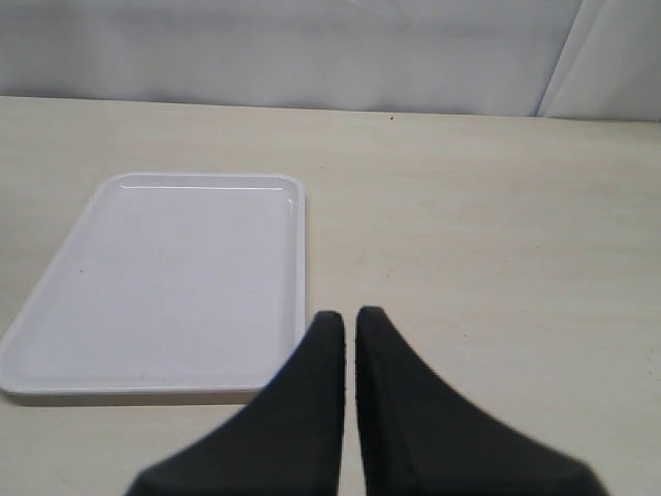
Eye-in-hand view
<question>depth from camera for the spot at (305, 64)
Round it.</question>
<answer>About 65 centimeters from the camera.</answer>
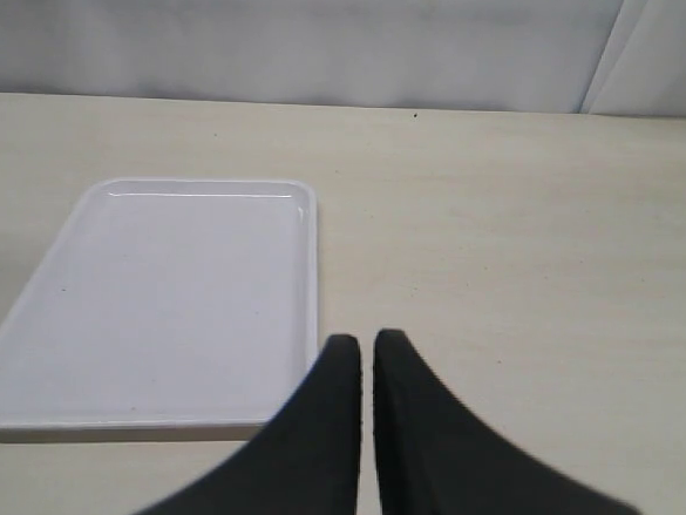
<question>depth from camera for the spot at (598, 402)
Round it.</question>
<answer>About 34 centimeters from the camera.</answer>
